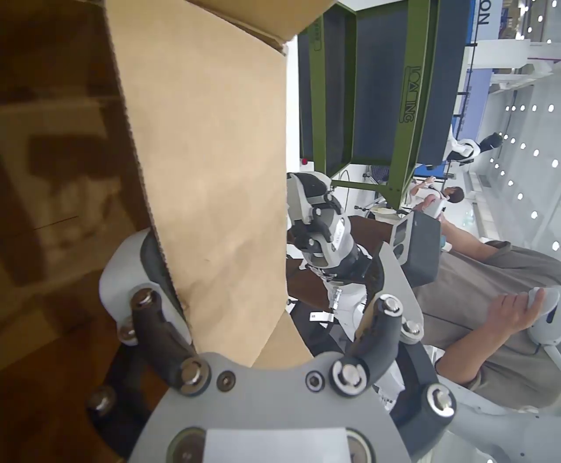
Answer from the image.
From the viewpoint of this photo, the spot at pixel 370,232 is 71.2 centimeters away.
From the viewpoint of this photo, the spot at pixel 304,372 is 6.1 centimeters away.
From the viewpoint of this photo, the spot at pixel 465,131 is 390.9 centimeters away.
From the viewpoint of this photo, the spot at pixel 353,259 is 26.8 centimeters away.
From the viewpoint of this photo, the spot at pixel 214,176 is 11.0 centimeters away.
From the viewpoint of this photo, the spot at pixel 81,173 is 18.8 centimeters away.
